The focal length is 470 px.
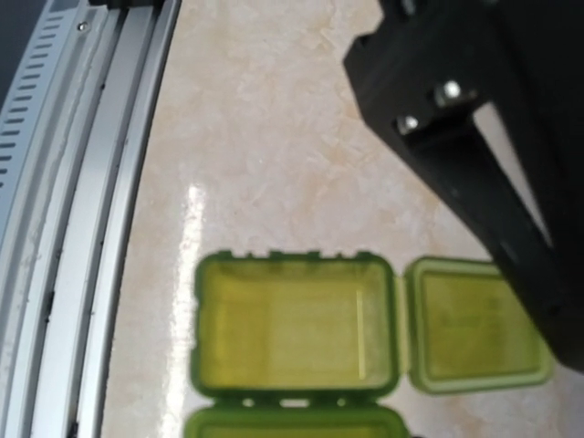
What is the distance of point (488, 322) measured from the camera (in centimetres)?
9.0

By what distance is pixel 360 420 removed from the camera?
0.251 ft

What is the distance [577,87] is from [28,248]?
12.17 inches

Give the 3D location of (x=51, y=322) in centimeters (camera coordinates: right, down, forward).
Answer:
(-14.5, 6.3, 26.4)

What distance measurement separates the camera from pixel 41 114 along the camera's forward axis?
0.32 m

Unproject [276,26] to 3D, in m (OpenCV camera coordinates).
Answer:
(-0.009, -0.147, 0.340)

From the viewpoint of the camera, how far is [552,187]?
0.06m

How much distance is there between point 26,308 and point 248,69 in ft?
0.72

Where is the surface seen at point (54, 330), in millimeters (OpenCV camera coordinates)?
(-142, 68, 261)

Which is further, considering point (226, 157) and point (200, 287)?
point (226, 157)

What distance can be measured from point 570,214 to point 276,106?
262 mm

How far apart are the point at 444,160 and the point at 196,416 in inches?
2.89

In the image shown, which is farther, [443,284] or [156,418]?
[156,418]

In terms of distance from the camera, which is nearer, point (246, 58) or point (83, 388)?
point (83, 388)

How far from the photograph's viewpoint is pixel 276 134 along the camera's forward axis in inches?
11.88

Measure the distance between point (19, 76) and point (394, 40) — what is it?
364 mm

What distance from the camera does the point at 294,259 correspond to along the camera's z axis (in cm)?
8.6

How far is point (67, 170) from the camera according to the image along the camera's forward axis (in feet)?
0.99

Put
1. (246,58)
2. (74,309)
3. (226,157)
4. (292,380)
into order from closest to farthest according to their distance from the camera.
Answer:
1. (292,380)
2. (74,309)
3. (226,157)
4. (246,58)

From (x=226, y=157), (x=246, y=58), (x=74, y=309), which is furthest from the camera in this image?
(x=246, y=58)

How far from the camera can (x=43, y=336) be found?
0.869ft

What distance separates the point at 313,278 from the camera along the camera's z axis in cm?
8.6

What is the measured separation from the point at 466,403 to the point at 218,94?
0.825ft
